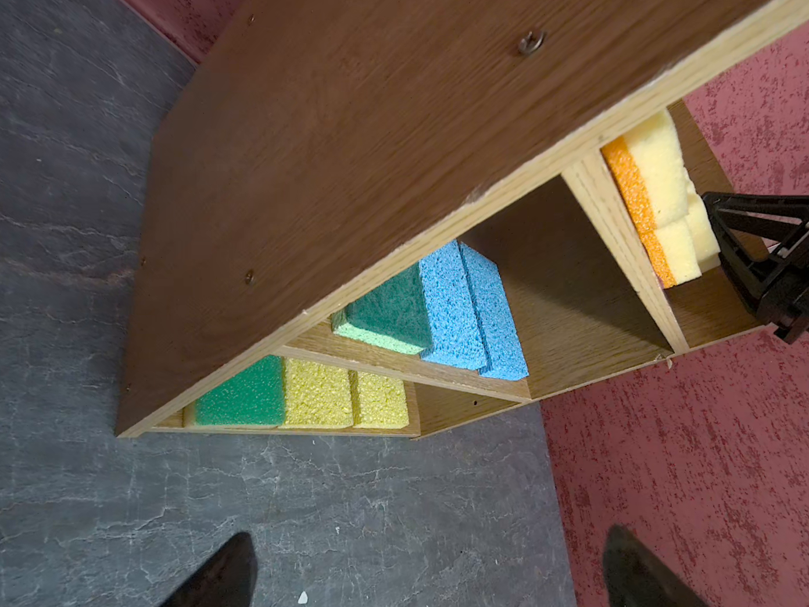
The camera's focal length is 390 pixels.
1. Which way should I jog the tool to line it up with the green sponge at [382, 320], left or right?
left
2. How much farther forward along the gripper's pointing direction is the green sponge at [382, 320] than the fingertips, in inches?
5.7 inches
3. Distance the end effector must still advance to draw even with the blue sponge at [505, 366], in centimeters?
24.3 centimeters
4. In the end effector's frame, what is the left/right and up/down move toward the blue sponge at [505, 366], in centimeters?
right 7.3 centimeters and down 10.3 centimeters
